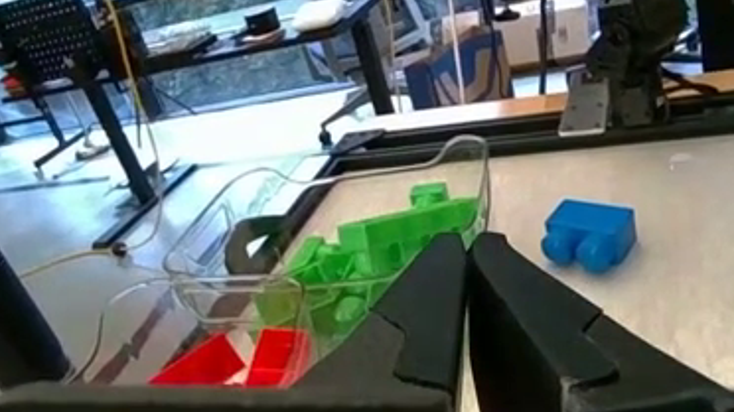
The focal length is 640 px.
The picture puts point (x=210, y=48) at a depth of 86.2 in.
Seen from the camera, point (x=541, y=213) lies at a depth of 24.1 in.
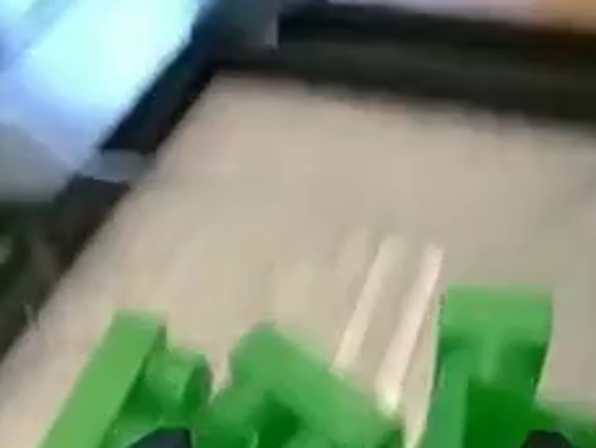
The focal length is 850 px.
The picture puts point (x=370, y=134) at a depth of 16.8 in.
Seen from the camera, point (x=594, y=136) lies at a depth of 16.5 in.
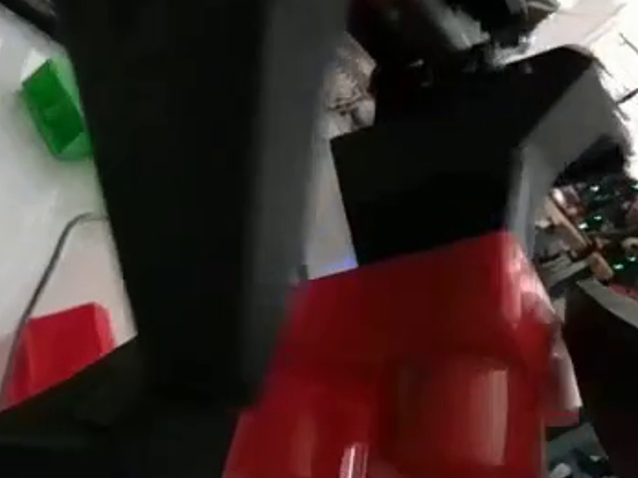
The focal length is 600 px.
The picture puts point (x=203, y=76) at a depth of 2.4 in.
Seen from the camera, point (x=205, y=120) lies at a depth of 2.4 in.
